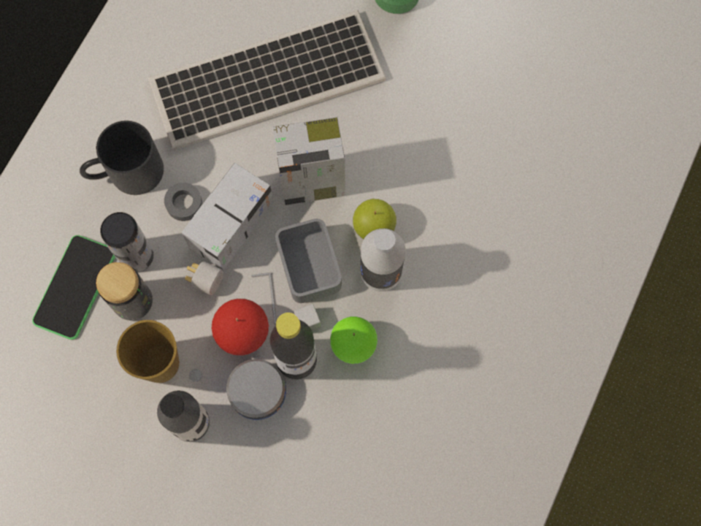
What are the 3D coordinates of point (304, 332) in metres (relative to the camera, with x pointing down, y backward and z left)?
(0.092, -1.361, 0.061)

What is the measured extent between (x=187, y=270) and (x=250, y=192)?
160 millimetres

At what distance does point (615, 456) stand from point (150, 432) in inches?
45.53

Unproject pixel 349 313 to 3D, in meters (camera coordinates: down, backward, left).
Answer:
(0.076, -1.545, 0.002)

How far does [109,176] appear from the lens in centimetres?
156.0

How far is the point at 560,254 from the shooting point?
157.2 cm

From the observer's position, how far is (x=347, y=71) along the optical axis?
1.641 meters

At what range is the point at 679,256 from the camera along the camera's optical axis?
2.367 m

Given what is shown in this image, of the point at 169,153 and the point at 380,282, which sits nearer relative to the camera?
the point at 380,282

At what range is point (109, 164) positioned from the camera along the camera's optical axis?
5.225 feet

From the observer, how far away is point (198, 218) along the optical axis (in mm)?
1509

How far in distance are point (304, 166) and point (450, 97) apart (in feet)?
1.058

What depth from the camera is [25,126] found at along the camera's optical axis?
1888 mm

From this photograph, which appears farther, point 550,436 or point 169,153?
point 169,153

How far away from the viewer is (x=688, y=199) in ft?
7.894

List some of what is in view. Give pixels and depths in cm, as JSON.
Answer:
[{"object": "box", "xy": [310, 160], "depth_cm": 144.7}]

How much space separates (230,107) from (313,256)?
0.907ft

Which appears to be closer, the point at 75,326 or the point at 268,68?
the point at 75,326
